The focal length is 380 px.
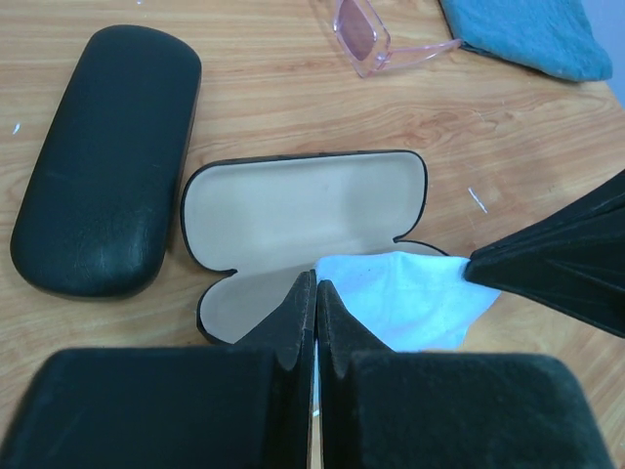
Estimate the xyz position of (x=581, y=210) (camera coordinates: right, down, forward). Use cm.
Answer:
(11.9, -1.2, 17.0)

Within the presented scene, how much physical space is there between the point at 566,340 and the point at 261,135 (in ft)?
0.947

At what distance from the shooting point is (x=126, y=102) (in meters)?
0.191

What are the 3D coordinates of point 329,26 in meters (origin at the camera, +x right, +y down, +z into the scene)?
(0.010, -0.185, 0.332)

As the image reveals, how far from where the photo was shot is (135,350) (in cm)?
3.5

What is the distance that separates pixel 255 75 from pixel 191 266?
0.500ft

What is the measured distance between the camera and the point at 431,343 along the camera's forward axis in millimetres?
201

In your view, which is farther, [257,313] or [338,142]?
[338,142]

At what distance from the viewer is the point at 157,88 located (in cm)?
20.1

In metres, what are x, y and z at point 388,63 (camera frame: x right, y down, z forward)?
(0.062, -0.155, 0.339)

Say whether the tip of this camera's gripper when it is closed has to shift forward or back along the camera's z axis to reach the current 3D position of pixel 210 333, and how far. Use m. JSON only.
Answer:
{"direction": "forward", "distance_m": 0.025}

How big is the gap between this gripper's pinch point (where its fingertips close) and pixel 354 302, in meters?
0.030

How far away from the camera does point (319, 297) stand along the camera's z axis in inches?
4.63

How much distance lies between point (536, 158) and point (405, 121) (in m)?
0.162

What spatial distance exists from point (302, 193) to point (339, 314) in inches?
5.28

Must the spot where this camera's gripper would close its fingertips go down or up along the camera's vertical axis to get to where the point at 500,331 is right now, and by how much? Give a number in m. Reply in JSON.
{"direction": "down", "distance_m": 0.051}

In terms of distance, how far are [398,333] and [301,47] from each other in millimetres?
240

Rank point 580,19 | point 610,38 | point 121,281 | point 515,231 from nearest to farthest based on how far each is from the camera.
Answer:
point 121,281 → point 515,231 → point 580,19 → point 610,38

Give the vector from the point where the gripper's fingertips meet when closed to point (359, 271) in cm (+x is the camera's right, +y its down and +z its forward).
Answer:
(1.9, -0.4, 2.2)

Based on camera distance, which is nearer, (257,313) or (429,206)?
(257,313)

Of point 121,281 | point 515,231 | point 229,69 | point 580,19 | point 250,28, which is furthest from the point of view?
point 580,19

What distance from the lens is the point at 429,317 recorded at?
196mm

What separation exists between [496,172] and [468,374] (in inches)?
14.16

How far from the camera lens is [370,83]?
32.6 cm

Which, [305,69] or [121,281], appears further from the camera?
[305,69]

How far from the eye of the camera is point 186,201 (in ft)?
0.605

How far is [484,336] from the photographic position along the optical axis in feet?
0.895
